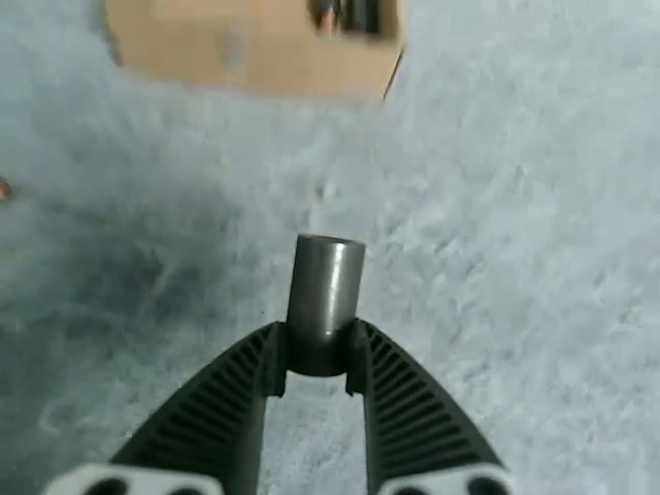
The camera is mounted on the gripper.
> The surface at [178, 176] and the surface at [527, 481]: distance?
approx. 8.8 inches
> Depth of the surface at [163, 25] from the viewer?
approx. 8.9 inches
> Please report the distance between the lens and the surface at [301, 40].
approx. 9.3 inches
